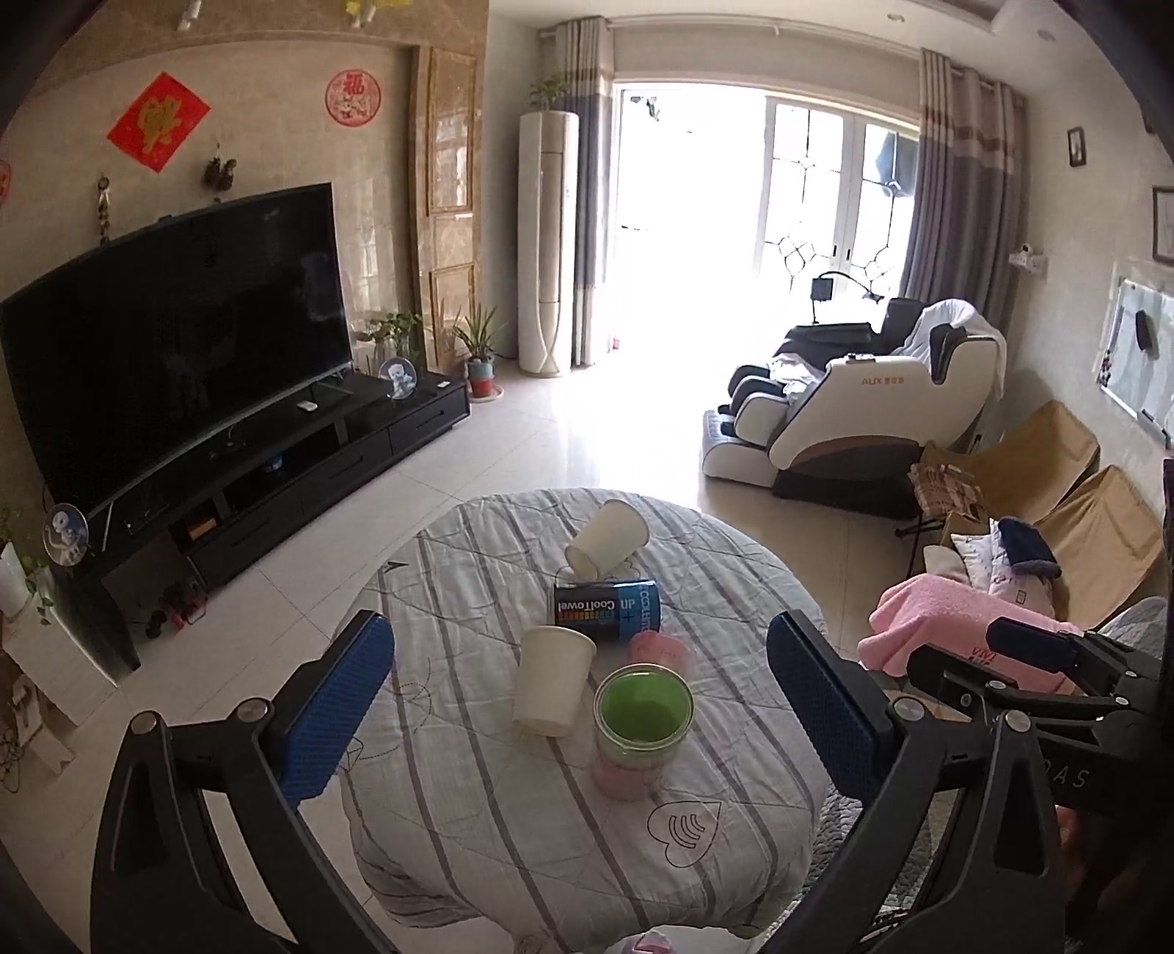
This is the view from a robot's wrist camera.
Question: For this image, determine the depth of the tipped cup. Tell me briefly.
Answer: The depth of the tipped cup is 0.520 metres.

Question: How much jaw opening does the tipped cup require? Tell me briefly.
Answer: The true width of the tipped cup is 0.066 metres.

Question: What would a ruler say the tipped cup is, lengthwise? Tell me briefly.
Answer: The span of the tipped cup along its longest direction is 0.108 metres.

